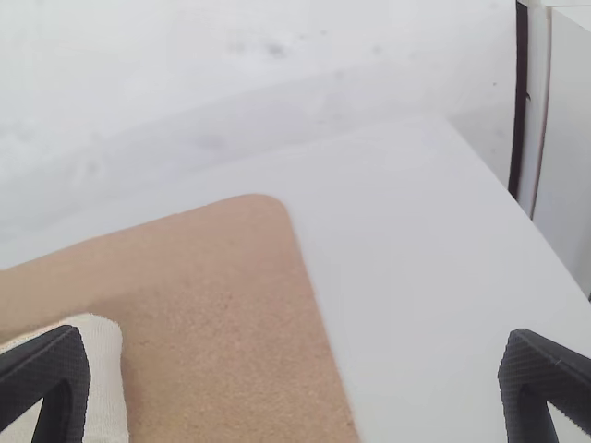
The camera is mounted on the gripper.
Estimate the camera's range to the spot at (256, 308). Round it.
36 centimeters

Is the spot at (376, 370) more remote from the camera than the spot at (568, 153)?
No

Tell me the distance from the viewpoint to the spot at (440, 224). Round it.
38 centimeters

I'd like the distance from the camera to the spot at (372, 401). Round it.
29 centimeters

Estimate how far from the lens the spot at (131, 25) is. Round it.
61 centimeters

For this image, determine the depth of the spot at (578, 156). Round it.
73 centimeters

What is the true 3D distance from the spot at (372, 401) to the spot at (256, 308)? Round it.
11 centimeters

